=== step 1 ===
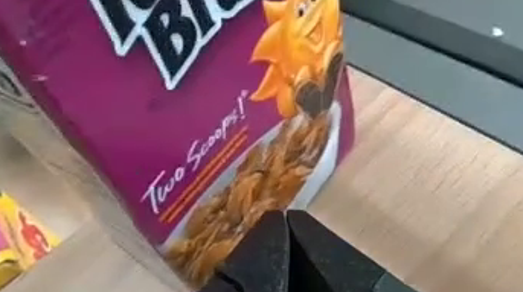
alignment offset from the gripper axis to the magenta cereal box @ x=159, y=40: Left 2.4 centimeters, then up 4.3 centimeters.
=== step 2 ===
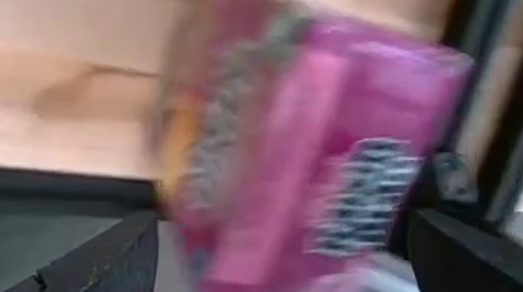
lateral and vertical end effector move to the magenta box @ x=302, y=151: Right 0.3 centimeters, then up 1.9 centimeters.
